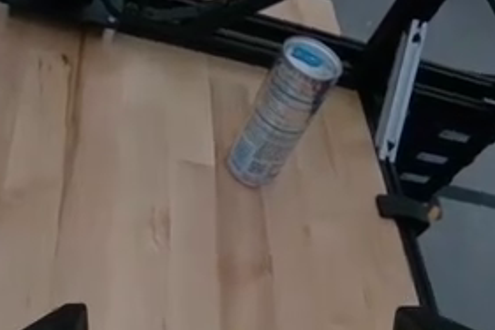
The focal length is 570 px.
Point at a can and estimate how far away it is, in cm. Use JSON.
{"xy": [307, 71], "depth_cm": 44.7}
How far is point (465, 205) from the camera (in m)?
2.085
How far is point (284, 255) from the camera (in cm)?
51.3
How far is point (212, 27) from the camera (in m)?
0.617
